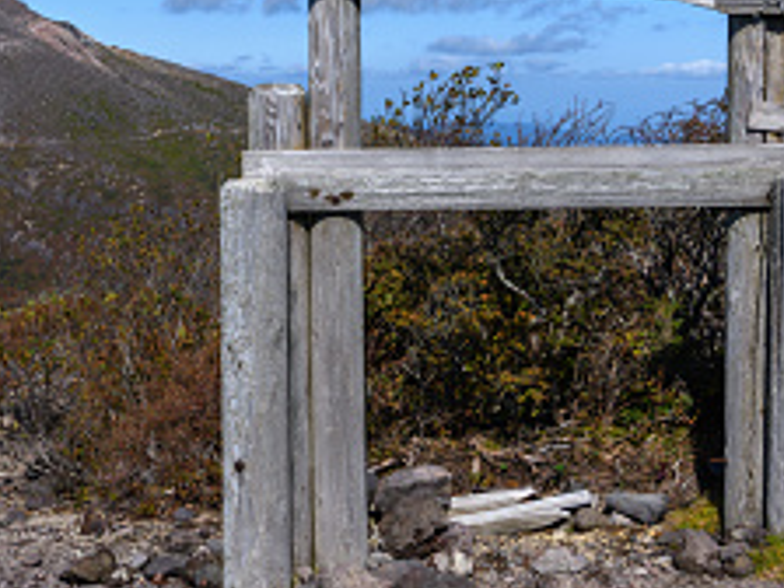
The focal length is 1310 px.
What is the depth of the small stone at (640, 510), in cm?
694.9
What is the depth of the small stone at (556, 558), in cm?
634.2
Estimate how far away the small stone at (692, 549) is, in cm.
630.1
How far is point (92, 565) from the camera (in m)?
6.477
